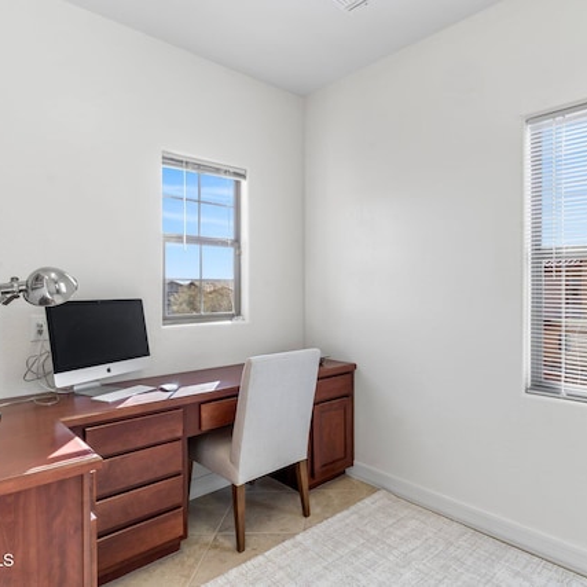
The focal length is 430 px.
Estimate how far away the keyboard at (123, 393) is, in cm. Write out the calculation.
Edges: (97, 401), (152, 386)
True span: about 28.2 cm
Apparent span = sqrt((152 - 97)^2 + (401 - 386)^2) = 57 px
Distance from the camera = focal length * true span / apparent span = 430 * 28.2 / 57 = 212.7 cm
